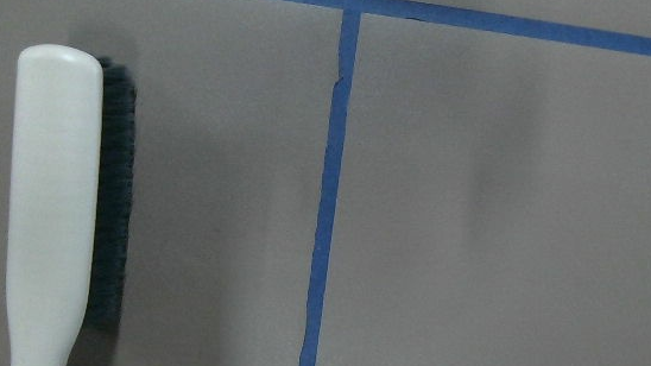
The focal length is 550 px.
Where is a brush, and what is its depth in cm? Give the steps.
Location: (63, 226)
Endpoints: (6, 298), (119, 308)
Apparent span = sqrt((119 - 6)^2 + (308 - 298)^2) = 113 px
Real span: about 6.1 cm
Depth = focal length * real span / apparent span = 550 * 6.1 / 113 = 29.7 cm
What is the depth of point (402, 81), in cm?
31.6
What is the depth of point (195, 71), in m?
0.311
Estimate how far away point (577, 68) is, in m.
0.319
